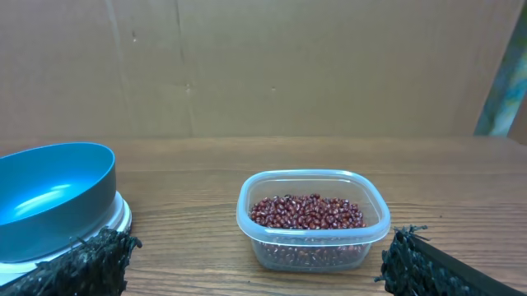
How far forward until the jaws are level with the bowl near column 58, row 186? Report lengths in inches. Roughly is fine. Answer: It's 9 inches.
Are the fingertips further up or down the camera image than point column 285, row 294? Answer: In the camera image, the fingertips appear further up.
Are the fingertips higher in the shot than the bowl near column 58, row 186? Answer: No.
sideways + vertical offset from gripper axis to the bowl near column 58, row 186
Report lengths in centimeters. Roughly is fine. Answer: Go 28 centimeters to the left and 13 centimeters down.
